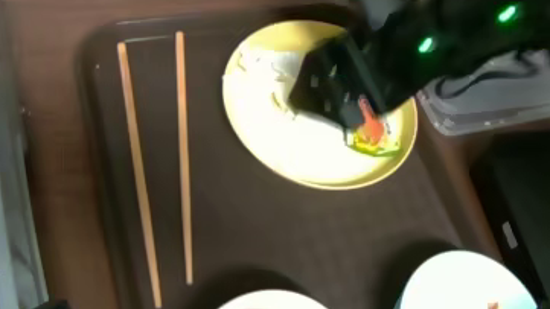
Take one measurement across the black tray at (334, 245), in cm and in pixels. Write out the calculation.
Real size ≈ 28.6 cm
Edge pixels: (109, 250), (438, 196)
Size in pixels = sqrt((438 - 109)^2 + (250 - 196)^2) = 333 px
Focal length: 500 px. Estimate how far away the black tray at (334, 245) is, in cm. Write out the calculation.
Distance from the camera = focal length * real size / size in pixels = 500 * 28.6 / 333 = 42.9 cm
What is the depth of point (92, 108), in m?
0.42
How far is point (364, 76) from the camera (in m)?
0.35
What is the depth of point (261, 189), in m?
0.42
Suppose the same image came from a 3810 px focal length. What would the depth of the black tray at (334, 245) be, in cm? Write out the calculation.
Distance from the camera = focal length * real size / size in pixels = 3810 * 28.6 / 333 = 327.2 cm
